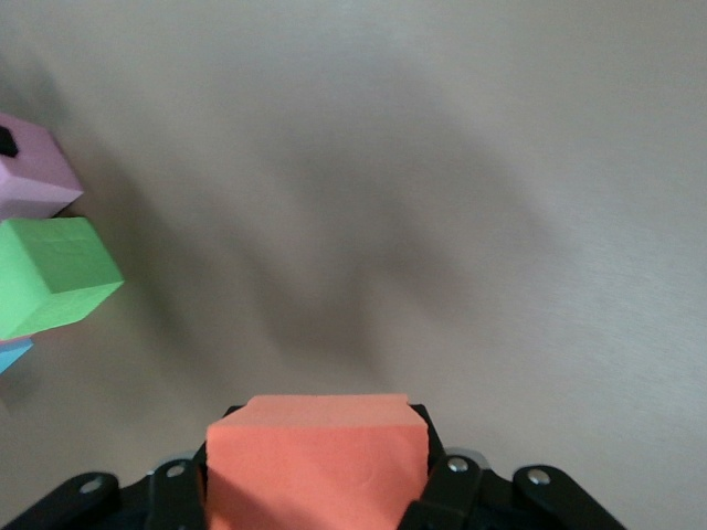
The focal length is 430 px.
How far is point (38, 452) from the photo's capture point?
0.378 metres

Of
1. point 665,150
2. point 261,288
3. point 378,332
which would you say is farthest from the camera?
point 261,288

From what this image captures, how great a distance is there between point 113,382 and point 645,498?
372mm

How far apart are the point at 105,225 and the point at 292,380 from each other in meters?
0.188

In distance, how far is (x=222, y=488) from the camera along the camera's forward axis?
116 mm

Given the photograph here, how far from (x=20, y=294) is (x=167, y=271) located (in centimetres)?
9.2

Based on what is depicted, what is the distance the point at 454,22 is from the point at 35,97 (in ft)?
1.049

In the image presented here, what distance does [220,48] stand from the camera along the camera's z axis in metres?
0.278

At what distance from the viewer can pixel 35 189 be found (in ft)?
0.986

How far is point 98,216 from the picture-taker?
1.072ft

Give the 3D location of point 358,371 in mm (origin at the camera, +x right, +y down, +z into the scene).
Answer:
(1, 67, 274)

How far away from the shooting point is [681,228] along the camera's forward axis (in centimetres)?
21.3

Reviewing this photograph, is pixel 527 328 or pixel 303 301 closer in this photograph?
pixel 527 328

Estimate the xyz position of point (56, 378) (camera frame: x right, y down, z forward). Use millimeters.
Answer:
(-255, 95, 360)

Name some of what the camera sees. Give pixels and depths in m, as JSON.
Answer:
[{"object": "green block", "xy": [55, 271], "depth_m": 0.287}, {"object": "orange block", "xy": [315, 457], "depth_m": 0.116}]

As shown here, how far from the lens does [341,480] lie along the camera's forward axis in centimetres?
11.5

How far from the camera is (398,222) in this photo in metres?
0.256
